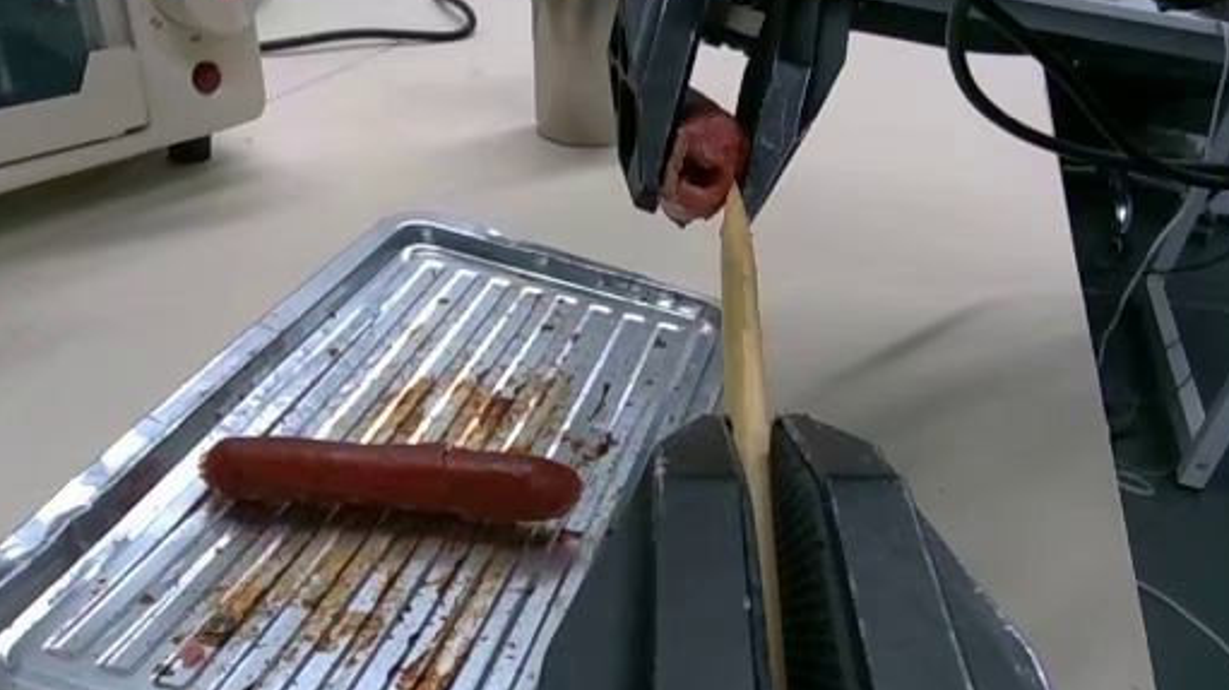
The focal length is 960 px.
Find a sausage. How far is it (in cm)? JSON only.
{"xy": [414, 477], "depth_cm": 23.8}
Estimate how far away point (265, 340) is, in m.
0.290
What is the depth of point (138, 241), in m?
0.351
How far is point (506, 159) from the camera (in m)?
0.456
